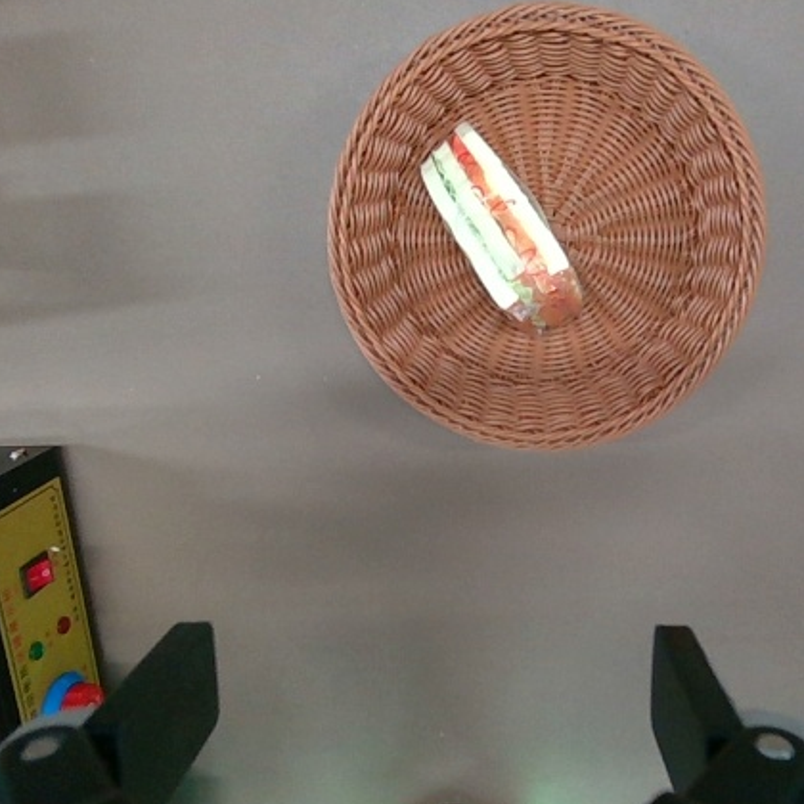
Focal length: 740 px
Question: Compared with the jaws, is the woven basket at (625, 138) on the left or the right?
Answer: Right.

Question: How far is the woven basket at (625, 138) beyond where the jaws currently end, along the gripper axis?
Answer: About 388mm.

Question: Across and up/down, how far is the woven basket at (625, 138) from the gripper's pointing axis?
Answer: Right by 105mm / up by 172mm.

